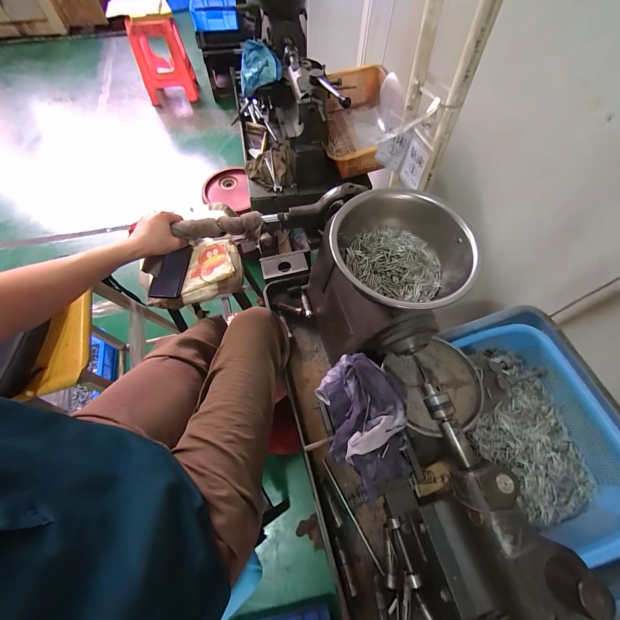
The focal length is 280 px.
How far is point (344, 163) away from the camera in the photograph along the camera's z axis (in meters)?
0.793

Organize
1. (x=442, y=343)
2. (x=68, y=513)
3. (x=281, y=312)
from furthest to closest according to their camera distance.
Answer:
1. (x=281, y=312)
2. (x=442, y=343)
3. (x=68, y=513)

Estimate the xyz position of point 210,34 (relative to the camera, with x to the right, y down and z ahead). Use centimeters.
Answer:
(-71.2, -198.1, 201.3)

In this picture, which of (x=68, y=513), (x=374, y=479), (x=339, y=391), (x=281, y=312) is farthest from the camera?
(x=281, y=312)

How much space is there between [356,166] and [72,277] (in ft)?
2.441

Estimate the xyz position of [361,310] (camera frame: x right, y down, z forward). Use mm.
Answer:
(80, 0, 435)

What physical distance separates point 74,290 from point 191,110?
8.496ft

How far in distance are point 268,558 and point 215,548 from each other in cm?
91.0

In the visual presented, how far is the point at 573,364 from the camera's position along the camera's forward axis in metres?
0.503

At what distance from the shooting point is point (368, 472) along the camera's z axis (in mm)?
329

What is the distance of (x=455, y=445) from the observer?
0.336 metres

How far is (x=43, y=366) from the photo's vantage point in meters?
0.560

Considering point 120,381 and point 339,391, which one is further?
point 120,381

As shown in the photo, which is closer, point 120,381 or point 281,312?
point 120,381

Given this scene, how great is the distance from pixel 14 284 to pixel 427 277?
52.0 centimetres

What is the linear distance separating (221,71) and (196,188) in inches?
35.57

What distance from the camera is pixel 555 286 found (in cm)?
62.9

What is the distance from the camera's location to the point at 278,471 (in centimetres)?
110.0

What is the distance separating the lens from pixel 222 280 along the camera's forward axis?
28.30 inches

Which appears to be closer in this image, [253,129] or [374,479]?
[374,479]

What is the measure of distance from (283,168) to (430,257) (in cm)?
61.8

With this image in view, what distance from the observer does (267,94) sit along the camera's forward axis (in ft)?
2.592

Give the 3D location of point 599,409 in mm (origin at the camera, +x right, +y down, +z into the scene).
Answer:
(493, 169, 477)
